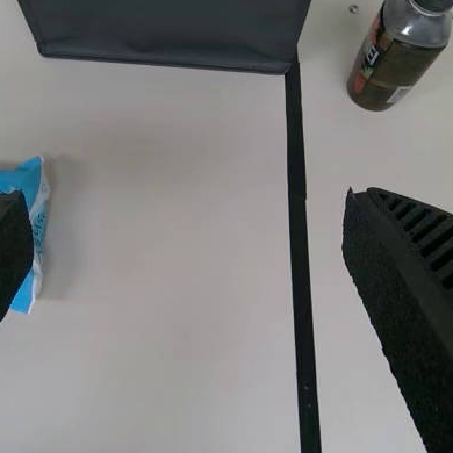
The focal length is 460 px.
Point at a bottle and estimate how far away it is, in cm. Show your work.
Location: (411, 28)
Edge pixels: (374, 21), (438, 55)
Size in pixels = sqrt((438 - 374)^2 + (55 - 21)^2) = 72 px
True size: about 7.1 cm
Distance from the camera = focal length * true size / size in pixels = 460 * 7.1 / 72 = 45.4 cm
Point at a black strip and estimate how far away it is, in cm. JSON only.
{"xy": [293, 84], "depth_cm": 53.9}
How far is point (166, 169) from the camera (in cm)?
47.9
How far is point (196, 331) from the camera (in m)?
0.411
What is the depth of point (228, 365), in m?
0.400
